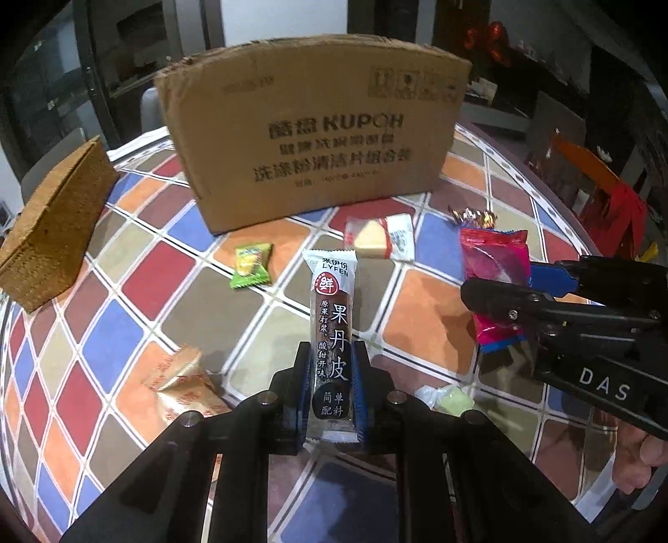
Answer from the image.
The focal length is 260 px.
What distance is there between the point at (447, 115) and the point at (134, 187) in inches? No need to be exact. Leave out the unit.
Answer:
16
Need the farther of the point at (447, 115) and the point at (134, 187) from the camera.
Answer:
point at (134, 187)
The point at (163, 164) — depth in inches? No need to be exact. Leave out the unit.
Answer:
12
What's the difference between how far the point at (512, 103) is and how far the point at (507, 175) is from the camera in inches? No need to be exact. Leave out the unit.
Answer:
59
